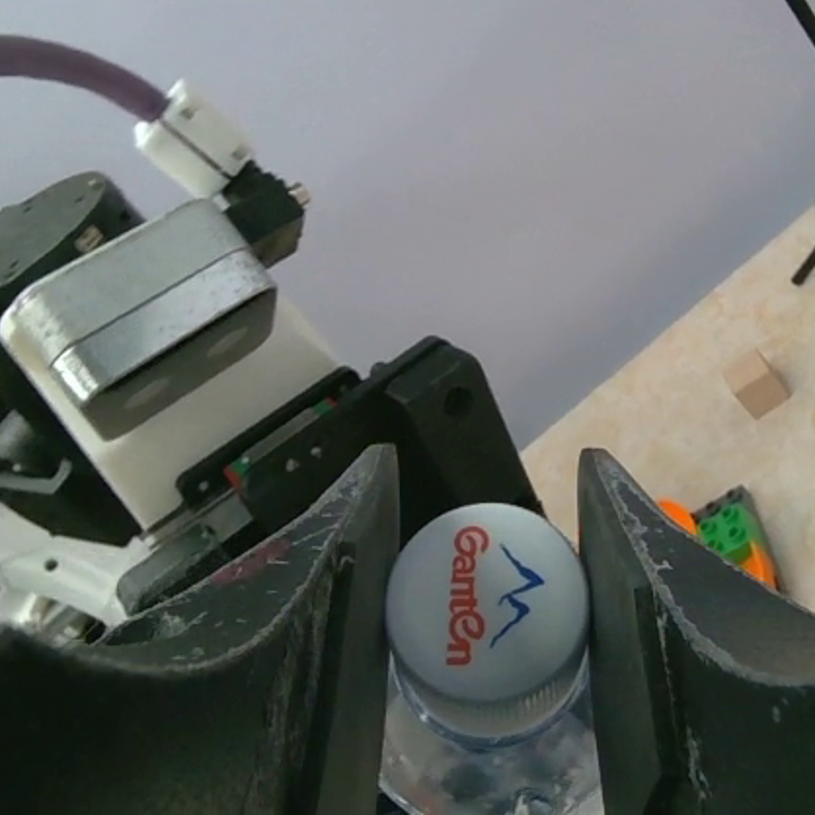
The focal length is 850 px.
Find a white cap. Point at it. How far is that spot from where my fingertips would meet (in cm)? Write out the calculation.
Where the fingertips would meet: pixel (494, 469), depth ≈ 14.9 cm
White cap: pixel (484, 595), depth ≈ 11.8 cm
Ahead = object depth - fingertip depth = 11.8 - 14.9 = -3.1 cm
Right of the fingertips ≈ -0.1 cm
Down from the fingertips ≈ 1.4 cm
Distance = sqrt(ahead^2 + right^2 + down^2) = sqrt((-3.1)^2 + (-0.1)^2 + 1.4^2) = 3.4 cm
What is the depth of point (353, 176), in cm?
69.9
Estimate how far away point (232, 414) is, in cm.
19.4
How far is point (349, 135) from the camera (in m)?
0.69
